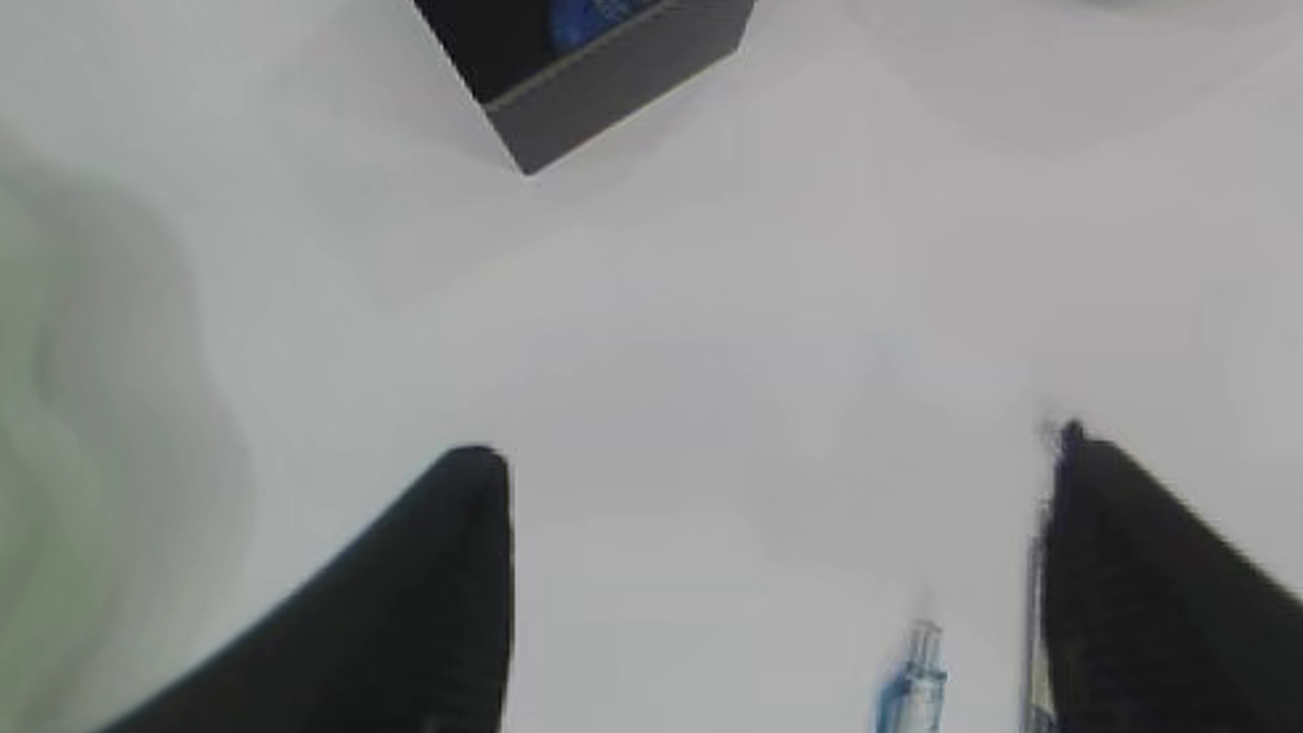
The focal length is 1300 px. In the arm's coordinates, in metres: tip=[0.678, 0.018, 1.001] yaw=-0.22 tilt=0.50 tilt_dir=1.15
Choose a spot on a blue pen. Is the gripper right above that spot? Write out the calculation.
Blue pen: at (908, 713)
Spot straight below the gripper: (671, 410)
Error right in the picture ≈ 0.065 m
Error up in the picture ≈ -0.080 m
Picture right, in the arm's axes = (cos(yaw), sin(yaw)) = (cos(-0.22), sin(-0.22)) = (0.976, -0.218)
Picture up, in the arm's axes = (-sin(yaw), cos(yaw)) = (0.218, 0.976)
Move = error right × picture right + error up × picture up = 0.065 × (0.976, -0.218) + (-0.080) × (0.218, 0.976) = (0.046, -0.092) m
New position = tip + move = (0.678, 0.018) + (0.046, -0.092) = (0.724, -0.074) m
Length of the move = √(0.046² + (-0.092)²) = 0.103 m
Lined up (within 0.02 m)? 0.103 ≥ 0.02, so no
